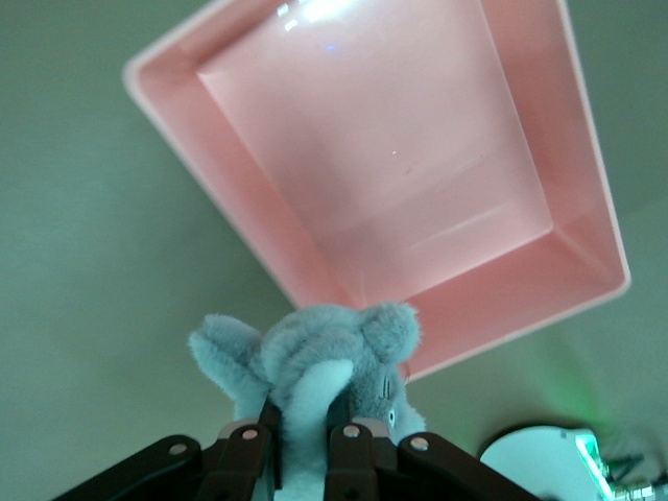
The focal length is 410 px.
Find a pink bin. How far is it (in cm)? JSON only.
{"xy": [418, 157], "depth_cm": 36.0}
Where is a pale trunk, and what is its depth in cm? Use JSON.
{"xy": [325, 372], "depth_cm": 13.6}
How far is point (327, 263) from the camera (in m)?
0.413
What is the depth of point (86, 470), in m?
0.589
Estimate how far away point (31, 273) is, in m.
0.414
